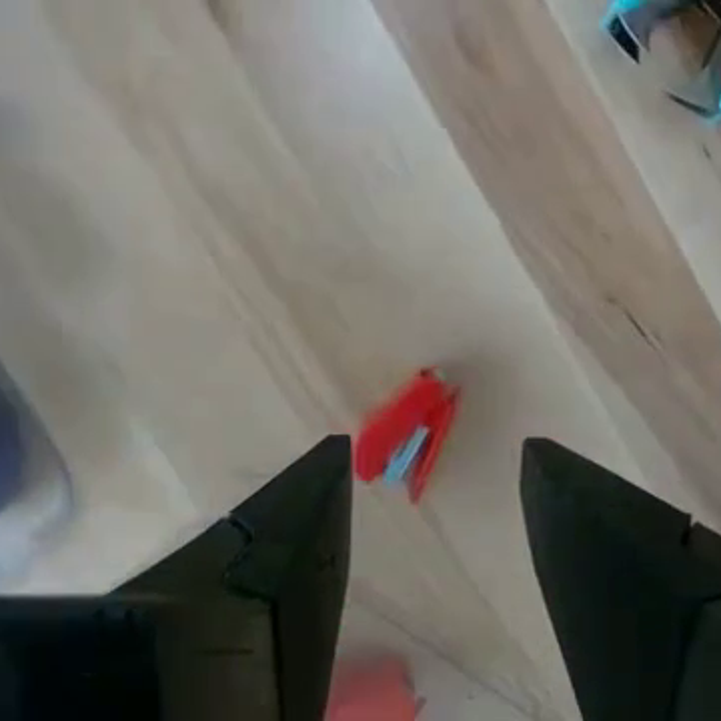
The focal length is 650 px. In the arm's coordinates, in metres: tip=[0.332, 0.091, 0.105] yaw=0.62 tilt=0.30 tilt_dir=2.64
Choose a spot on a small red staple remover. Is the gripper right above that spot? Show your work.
Small red staple remover: at (403, 429)
Spot straight below the gripper: (462, 402)
Offset right in the image: about -0.017 m
Offset up in the image: about -0.006 m
Image right, in the arm's axes = (cos(yaw), sin(yaw)) = (cos(0.62), sin(0.62)) = (0.814, 0.581)
Image up, in the arm's axes = (-sin(yaw), cos(yaw)) = (-0.581, 0.814)
Move = offset right * image right + offset up * image up = -0.017 * (0.814, 0.581) + (-0.006) * (-0.581, 0.814) = (-0.010, -0.015) m
Goal = tip + move = (0.332, 0.091) + (-0.010, -0.015) = (0.322, 0.076) m
Distance to move = sqrt((-0.010)^2 + (-0.015)^2) = 0.018 m
Lined up (within 0.02 m)? 0.018 < 0.02, so yes
